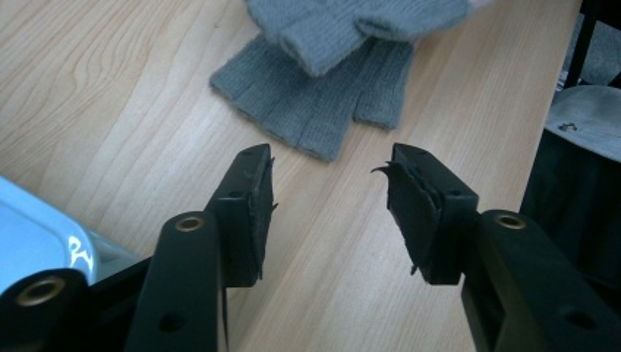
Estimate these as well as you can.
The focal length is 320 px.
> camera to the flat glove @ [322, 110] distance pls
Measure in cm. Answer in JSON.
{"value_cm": 19.8}
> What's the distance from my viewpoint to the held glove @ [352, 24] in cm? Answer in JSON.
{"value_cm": 14.9}
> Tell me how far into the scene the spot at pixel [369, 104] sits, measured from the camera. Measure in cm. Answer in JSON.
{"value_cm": 20.4}
